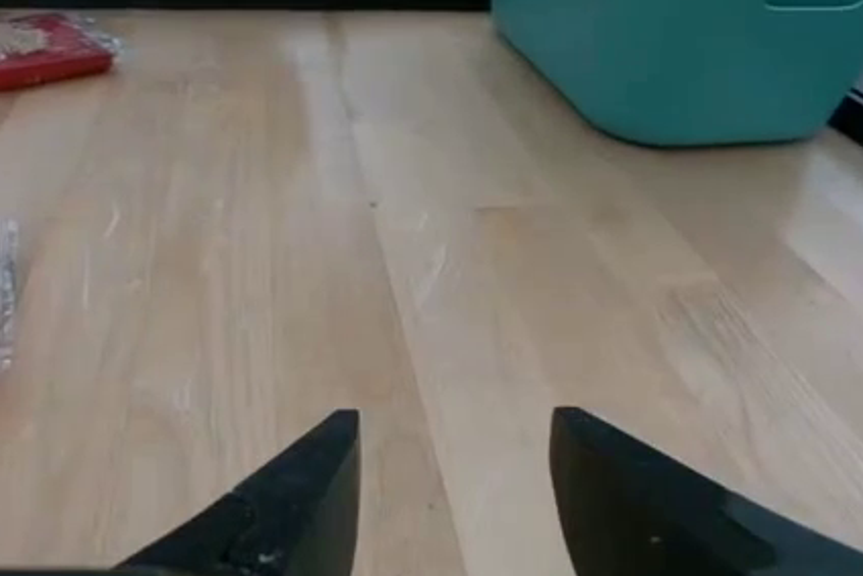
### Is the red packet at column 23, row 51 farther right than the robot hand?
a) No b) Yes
a

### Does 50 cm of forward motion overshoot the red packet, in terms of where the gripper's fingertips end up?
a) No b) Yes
b

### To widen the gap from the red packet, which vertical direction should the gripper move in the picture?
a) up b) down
b

